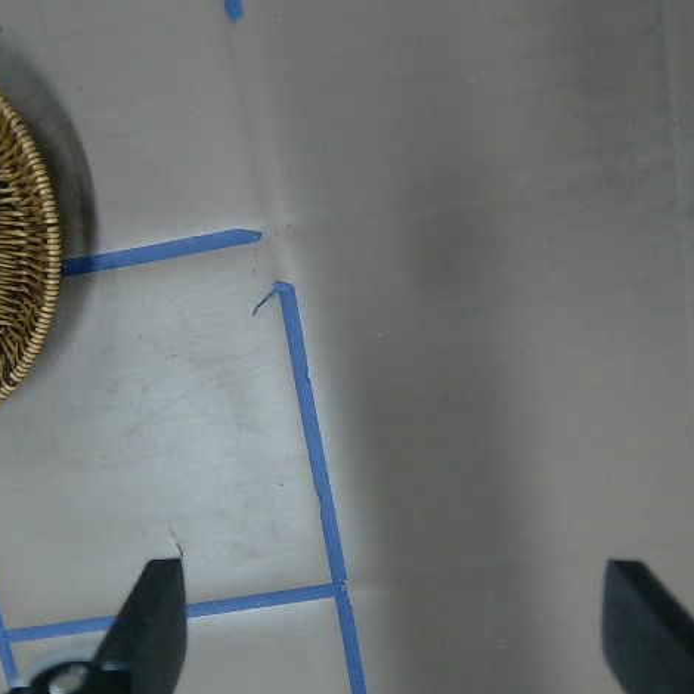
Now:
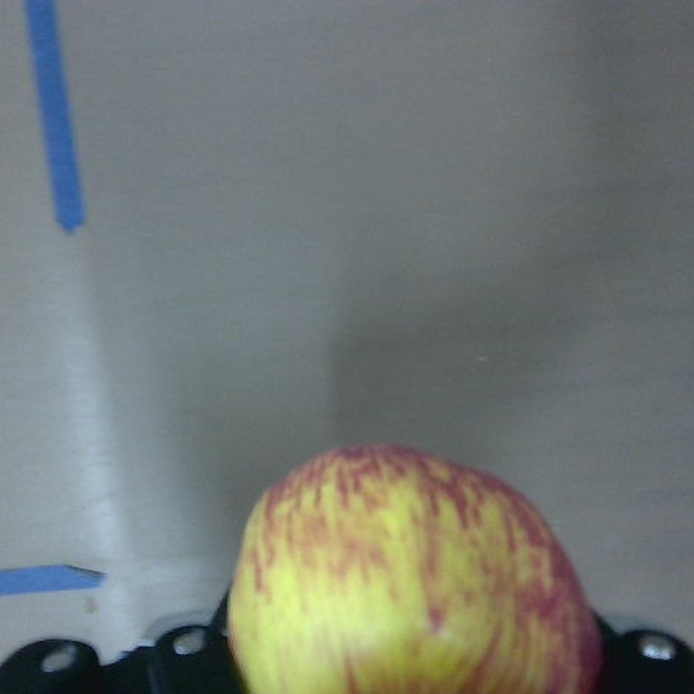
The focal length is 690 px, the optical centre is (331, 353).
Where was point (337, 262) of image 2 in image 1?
[338, 0]
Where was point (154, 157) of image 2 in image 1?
out of view
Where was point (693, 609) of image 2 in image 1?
[553, 204]
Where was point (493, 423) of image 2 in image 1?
[432, 94]
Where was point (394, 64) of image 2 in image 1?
out of view
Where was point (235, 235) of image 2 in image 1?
out of view
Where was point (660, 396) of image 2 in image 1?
[525, 71]
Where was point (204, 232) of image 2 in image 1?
out of view
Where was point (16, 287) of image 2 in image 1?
[149, 27]
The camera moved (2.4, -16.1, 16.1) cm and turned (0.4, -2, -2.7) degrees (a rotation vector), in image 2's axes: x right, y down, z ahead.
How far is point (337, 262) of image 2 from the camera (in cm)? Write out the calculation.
Match in image 1: (338, 0)
Lens distortion: small
Corrected for the turn = (338, 0) rotated by (-0.4, 2, 2.7) degrees = (379, 7)
Parallax in y = 7 - 262 = -255 px
Pixels from centre = 7 - 353 = -346 px
Depth = (focal length × move down - pixels from centre × move ahead) / parallax = (690 × (-16.1) - (-346) × 16.1) / (-255) = (-11109 - (-5570.6)) / (-255) = -5538.4 / (-255) = 21.7 cm
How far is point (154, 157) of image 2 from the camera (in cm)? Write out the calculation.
Match in image 1: out of view, so can't triangulate
Estimated depth ≈ 21.5 cm
